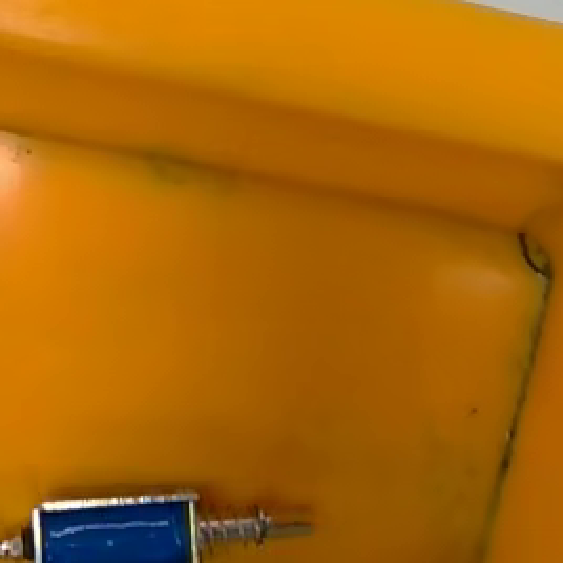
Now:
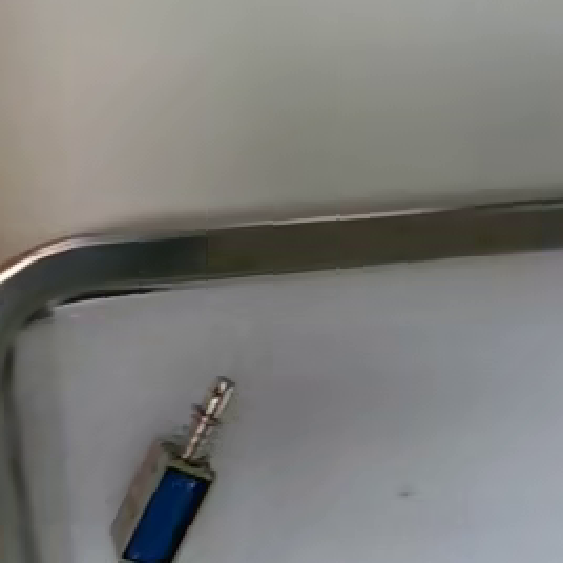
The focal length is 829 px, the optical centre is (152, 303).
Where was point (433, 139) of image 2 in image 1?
out of view
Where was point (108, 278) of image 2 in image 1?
out of view
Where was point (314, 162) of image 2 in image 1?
out of view
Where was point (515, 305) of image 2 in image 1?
out of view
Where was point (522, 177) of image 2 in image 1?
out of view
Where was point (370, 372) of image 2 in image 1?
out of view
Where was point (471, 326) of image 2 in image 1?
out of view
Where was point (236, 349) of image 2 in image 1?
out of view
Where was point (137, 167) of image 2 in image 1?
out of view
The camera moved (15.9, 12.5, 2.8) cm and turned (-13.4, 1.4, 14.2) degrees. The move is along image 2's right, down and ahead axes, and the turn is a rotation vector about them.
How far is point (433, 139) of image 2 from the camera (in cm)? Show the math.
Match in image 1: out of view, so can't triangulate
Estimated depth: about 20.6 cm
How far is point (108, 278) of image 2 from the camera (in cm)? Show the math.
Match in image 1: out of view, so can't triangulate
Estimated depth: about 17.6 cm
